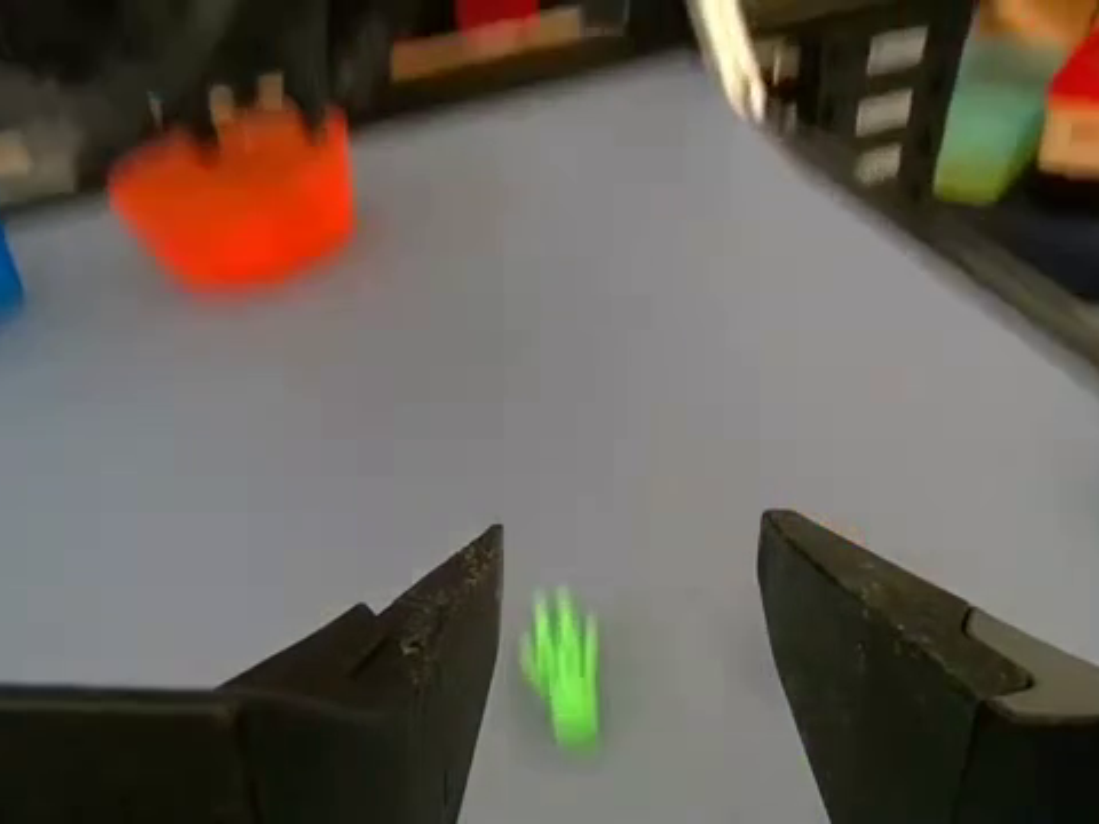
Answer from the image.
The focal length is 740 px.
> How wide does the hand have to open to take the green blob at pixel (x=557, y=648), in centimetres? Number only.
1.8
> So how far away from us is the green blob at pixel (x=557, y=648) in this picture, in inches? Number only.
7.2
